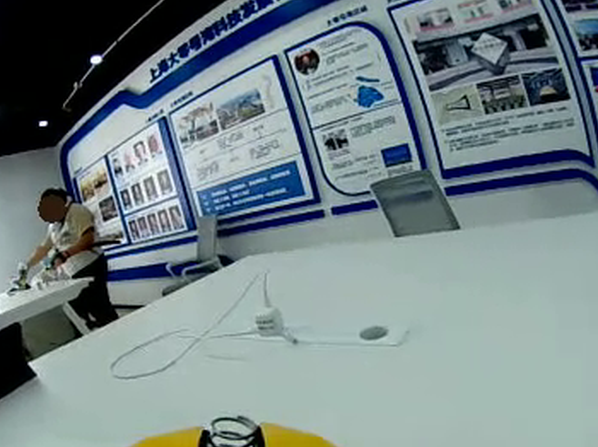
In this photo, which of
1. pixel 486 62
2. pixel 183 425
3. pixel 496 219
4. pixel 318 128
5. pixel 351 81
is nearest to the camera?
pixel 183 425

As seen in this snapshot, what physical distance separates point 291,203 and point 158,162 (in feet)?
4.704

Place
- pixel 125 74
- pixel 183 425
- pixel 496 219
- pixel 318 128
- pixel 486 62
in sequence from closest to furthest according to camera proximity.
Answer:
pixel 183 425 < pixel 486 62 < pixel 496 219 < pixel 318 128 < pixel 125 74

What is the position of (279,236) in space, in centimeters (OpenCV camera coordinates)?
(-14.6, 9.5, 267.8)

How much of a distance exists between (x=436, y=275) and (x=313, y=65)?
6.313 ft

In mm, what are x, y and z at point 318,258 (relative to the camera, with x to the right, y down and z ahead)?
(57, 100, 1032)

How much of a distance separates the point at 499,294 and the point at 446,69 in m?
1.741

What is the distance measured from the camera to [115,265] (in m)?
3.981

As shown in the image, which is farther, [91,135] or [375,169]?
[91,135]

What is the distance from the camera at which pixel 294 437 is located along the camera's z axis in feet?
0.296

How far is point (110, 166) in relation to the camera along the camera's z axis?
353.7cm

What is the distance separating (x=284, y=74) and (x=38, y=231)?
3.744 meters

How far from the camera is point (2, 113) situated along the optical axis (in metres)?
3.036

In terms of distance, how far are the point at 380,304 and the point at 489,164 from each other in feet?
5.419

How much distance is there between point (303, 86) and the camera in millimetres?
2273

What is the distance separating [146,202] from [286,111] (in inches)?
71.64

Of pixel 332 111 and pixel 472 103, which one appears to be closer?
pixel 472 103

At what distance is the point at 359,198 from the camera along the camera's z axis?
90.17 inches

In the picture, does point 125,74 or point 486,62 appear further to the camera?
point 125,74

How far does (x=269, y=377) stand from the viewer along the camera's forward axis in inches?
16.19

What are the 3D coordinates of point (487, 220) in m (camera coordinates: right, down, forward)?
(1.115, -0.039, 1.907)

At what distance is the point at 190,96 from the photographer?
9.007 feet

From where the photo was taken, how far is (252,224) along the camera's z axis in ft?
9.102
